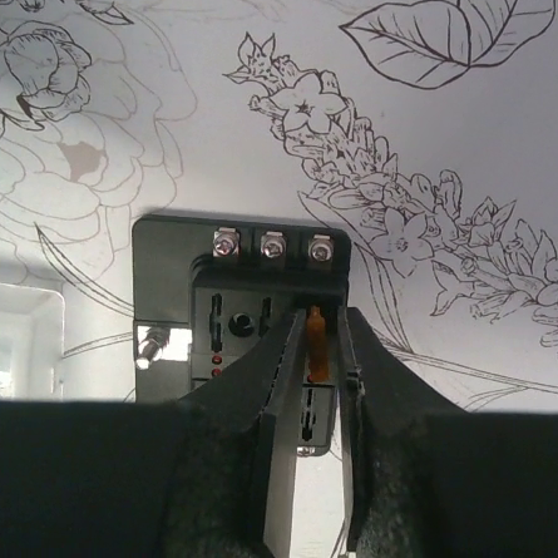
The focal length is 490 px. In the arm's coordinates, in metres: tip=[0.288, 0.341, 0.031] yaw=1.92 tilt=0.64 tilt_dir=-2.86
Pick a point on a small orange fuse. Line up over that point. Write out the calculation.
Small orange fuse: pixel (317, 339)
Spot straight below the gripper: (307, 319)
Gap right in the image: about 0.004 m
Gap up in the image: about -0.005 m
Image right, in the arm's axes = (cos(yaw), sin(yaw)) = (cos(1.92), sin(1.92)) = (-0.342, 0.940)
Image up, in the arm's axes = (-sin(yaw), cos(yaw)) = (-0.940, -0.342)
Move = gap right * image right + gap up * image up = 0.004 * (-0.342, 0.940) + (-0.005) * (-0.940, -0.342) = (0.003, 0.005) m
New position = tip + move = (0.288, 0.341) + (0.003, 0.005) = (0.291, 0.346) m
Distance to move = sqrt(0.003^2 + 0.005^2) = 0.006 m
Lined up before moving (within 0.02 m)? 0.006 < 0.02, so yes
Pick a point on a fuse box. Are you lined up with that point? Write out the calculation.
Fuse box: pixel (203, 314)
Spot straight below the gripper: (307, 319)
Gap right in the image: about -0.032 m
Gap up in the image: about 0.001 m
Image right, in the arm's axes = (cos(yaw), sin(yaw)) = (cos(1.92), sin(1.92)) = (-0.342, 0.940)
Image up, in the arm's axes = (-sin(yaw), cos(yaw)) = (-0.940, -0.342)
Move = gap right * image right + gap up * image up = -0.032 * (-0.342, 0.940) + 0.001 * (-0.940, -0.342) = (0.010, -0.030) m
New position = tip + move = (0.288, 0.341) + (0.010, -0.030) = (0.298, 0.311) m
Distance to move = sqrt(0.010^2 + (-0.030)^2) = 0.032 m
Lined up (within 0.02 m)? 0.032 >= 0.02, so no
